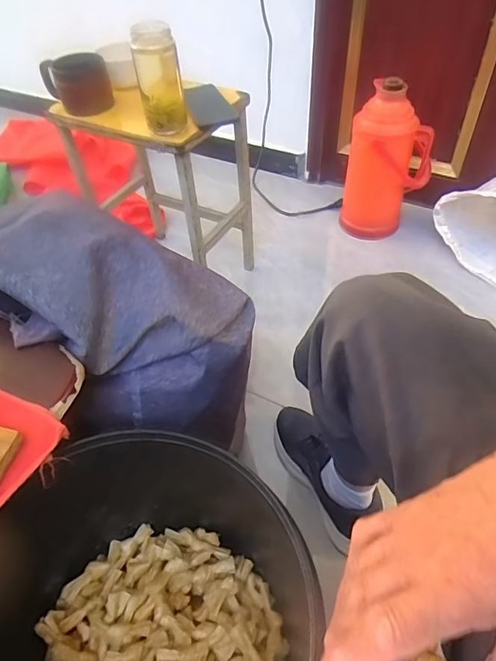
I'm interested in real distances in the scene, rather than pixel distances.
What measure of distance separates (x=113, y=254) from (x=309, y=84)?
92.1cm

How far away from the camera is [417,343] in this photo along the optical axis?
0.38 metres

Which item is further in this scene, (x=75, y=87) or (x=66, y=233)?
(x=75, y=87)

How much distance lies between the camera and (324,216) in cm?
132.2

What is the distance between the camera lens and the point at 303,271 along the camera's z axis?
118.2 cm

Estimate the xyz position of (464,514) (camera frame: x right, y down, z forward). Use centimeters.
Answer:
(11.0, 9.3, 23.6)

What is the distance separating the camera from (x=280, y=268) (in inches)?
47.30

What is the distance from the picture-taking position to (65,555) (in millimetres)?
578

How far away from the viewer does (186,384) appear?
1.849 feet

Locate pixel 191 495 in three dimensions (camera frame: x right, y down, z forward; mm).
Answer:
(-76, 222, 625)

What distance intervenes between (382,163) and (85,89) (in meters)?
0.66

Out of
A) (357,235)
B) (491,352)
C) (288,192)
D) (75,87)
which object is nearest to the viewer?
(491,352)

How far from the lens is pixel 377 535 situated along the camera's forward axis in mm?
270

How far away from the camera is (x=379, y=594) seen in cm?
23.0

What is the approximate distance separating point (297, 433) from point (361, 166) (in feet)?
2.27

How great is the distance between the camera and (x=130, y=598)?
0.54 m

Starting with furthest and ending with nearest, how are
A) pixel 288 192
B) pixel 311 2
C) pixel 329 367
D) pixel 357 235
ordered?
1. pixel 288 192
2. pixel 357 235
3. pixel 311 2
4. pixel 329 367

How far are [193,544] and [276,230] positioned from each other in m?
0.91

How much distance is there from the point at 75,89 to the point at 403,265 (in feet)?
2.79

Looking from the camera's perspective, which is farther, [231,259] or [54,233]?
[231,259]

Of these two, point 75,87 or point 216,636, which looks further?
point 75,87

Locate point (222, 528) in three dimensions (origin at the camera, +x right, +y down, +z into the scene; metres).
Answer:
(-0.034, 0.263, 0.617)

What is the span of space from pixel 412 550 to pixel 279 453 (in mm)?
628
